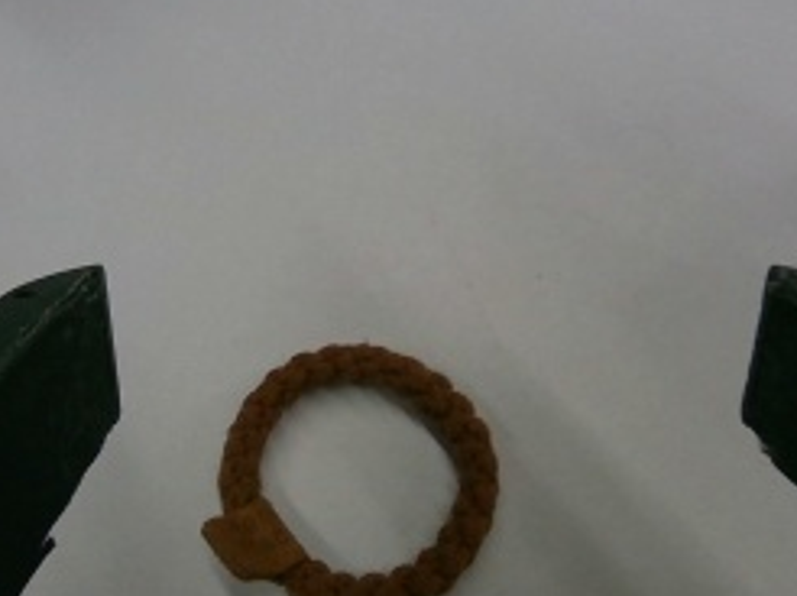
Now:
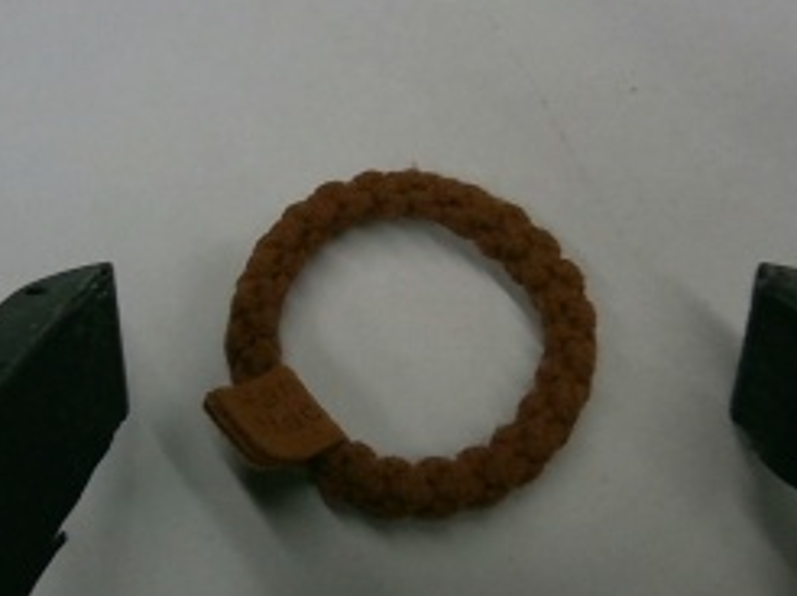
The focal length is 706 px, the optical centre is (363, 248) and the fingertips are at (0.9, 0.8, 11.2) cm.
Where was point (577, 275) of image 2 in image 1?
[486, 431]
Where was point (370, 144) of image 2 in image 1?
[334, 319]
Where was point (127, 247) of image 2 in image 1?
[142, 393]
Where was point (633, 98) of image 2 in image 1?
[538, 284]
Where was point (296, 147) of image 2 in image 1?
[276, 317]
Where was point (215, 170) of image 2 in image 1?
[213, 336]
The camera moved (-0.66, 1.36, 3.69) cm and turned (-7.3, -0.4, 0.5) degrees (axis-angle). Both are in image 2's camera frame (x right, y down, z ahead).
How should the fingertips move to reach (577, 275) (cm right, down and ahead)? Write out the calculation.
In image 1: (486, 431)
Lens distortion: small
Corrected for the turn = (486, 431) rotated by (7.3, 0.4, -0.5) degrees = (489, 337)
Parallax in x = 489 - 577 = -88 px
Pixels from centre = 489 - 363 = 126 px
Depth = (focal length * move right - pixels from centre * move ahead) / parallax = (706 * (-0.66) - 126 * 3.69) / (-88) = (-465.96 - 464.94) / (-88) = -930.9 / (-88) = 10.6 cm
Right of the camera = (x - centre x) * depth / focal length = (577 - 363) * 10.6 / 706 = 3.2 cm
Down from the camera = (y - centre y) * depth / focal length = (275 - 248) * 10.6 / 706 = 0.4 cm
Offset = (right, down, depth) - fingertips = (3.2, 0.4, 10.6) - (0.9, 0.8, 11.2) = (2.3, -0.4, -0.6) cm
Between the fingers? maybe
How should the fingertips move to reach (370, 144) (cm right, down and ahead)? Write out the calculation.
In image 1: (334, 319)
Lens distortion: small
Corrected for the turn = (334, 319) rotated by (7.3, 0.4, -0.5) degrees = (339, 229)
Parallax in y = 229 - 144 = 85 px
Pixels from centre = 229 - 248 = -19 px
Depth = (focal length * move down - pixels from centre * move ahead) / parallax = (706 * 1.36 - (-19) * 3.69) / 85 = (960.16 - (-70.11)) / 85 = 1030.27 / 85 = 12.1 cm
Right of the camera = (x - centre x) * depth / focal length = (370 - 363) * 12.1 / 706 = 0.1 cm
Down from the camera = (y - centre y) * depth / focal length = (144 - 248) * 12.1 / 706 = -1.8 cm
Offset = (right, down, depth) - fingertips = (0.1, -1.8, 12.1) - (0.9, 0.8, 11.2) = (-0.8, -2.6, 0.9) cm
Between the fingers? no
